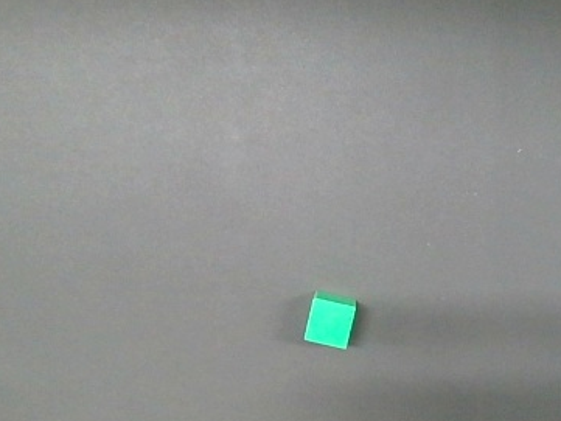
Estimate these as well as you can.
Query: The green cube located at 331,320 closer than 30 cm to the lens? True or false?
Result: false
Query: Let me know whether the spot at 100,156 is farther from the camera than 40 cm. True or false?
Result: true
Query: Now find how far the spot at 78,205 is from the green cube located at 331,320.
Result: roughly 24.1 cm
Query: Give the depth of the spot at 78,205 relative to the camera.
Result: roughly 54.1 cm
